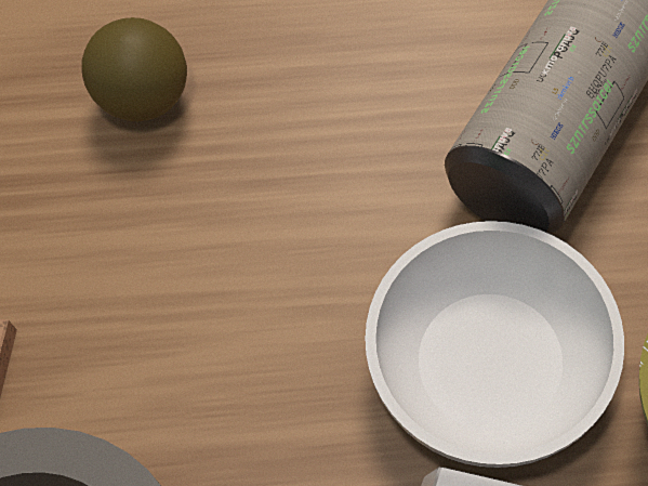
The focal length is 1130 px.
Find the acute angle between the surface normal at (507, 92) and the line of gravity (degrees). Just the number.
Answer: 35
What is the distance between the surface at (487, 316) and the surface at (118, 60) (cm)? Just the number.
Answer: 18
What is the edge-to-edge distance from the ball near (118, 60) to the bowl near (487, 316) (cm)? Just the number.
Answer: 12
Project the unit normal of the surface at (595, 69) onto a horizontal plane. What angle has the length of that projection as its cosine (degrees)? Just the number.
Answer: 67
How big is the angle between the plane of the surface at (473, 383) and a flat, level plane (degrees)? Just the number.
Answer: 0
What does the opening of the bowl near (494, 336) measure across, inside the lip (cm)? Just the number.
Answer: 9
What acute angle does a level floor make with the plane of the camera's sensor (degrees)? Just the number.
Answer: 26
